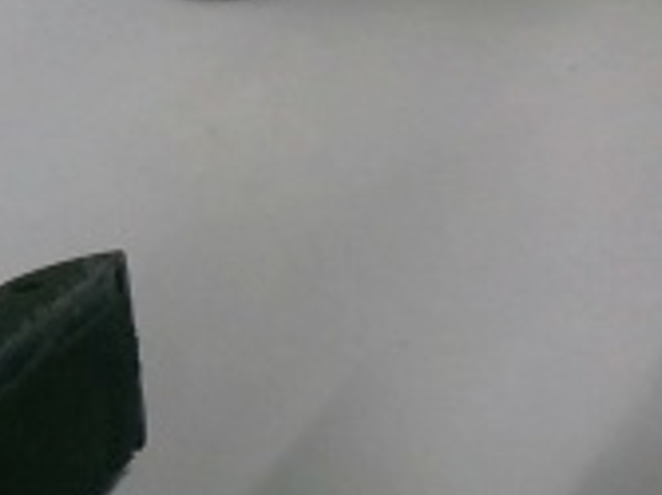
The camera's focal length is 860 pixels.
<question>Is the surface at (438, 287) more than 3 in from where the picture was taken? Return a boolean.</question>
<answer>True</answer>
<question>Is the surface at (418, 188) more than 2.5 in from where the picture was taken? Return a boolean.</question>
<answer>True</answer>
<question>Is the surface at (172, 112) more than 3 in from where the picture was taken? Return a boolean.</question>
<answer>True</answer>
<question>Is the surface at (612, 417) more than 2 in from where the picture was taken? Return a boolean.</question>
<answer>True</answer>
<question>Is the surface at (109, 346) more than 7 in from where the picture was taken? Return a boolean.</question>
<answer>False</answer>
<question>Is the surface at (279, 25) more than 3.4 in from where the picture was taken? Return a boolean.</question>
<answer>True</answer>
